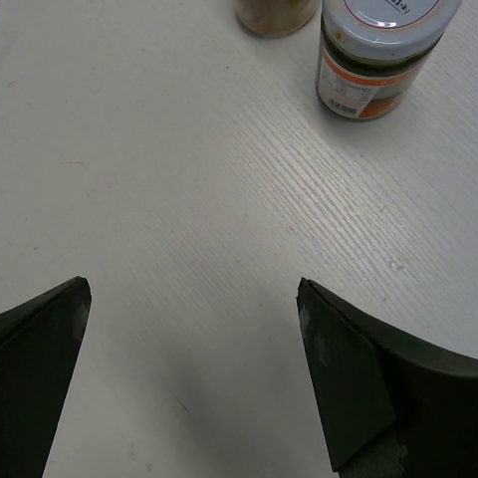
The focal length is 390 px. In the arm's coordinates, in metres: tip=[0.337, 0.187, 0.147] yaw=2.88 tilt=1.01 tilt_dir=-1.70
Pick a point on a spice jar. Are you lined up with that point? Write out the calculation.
Spice jar: at (265, 17)
Spot straight below the gripper: (239, 287)
Gap right in the image ≈ 0.023 m
Gap up in the image ≈ 0.182 m
Image right, in the arm's axes = (cos(yaw), sin(yaw)) = (cos(2.88), sin(2.88)) = (-0.966, 0.259)
Image up, in the arm's axes = (-sin(yaw), cos(yaw)) = (-0.259, -0.966)
Move = gap right × image right + gap up × image up = 0.023 × (-0.966, 0.259) + 0.182 × (-0.259, -0.966) = (-0.069, -0.170) m
New position = tip + move = (0.337, 0.187) + (-0.069, -0.170) = (0.268, 0.017) m
Length of the move = √((-0.069)² + (-0.170)²) = 0.183 m
Lined up (within 0.02 m)? 0.183 ≥ 0.02, so no
